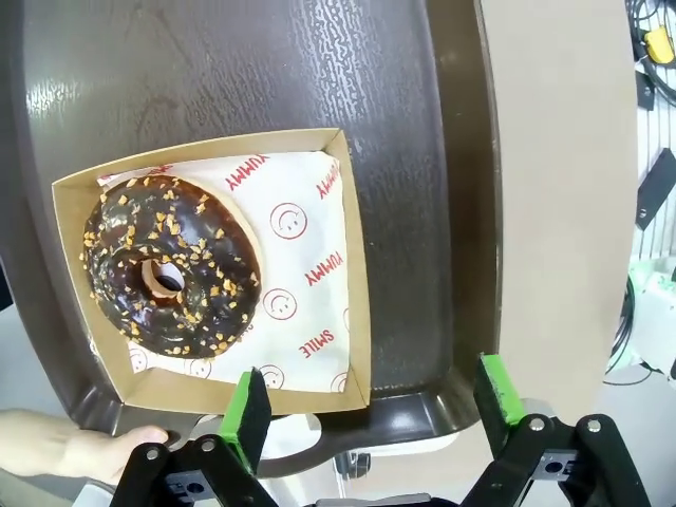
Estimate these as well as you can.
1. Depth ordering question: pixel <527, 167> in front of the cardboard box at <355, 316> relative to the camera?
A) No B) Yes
A
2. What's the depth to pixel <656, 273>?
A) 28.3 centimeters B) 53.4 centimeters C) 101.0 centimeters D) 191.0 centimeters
B
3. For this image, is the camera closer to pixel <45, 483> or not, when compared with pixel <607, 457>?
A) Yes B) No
B
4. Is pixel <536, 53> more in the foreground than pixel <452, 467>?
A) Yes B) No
A
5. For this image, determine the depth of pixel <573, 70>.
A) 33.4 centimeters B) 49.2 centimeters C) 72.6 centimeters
A
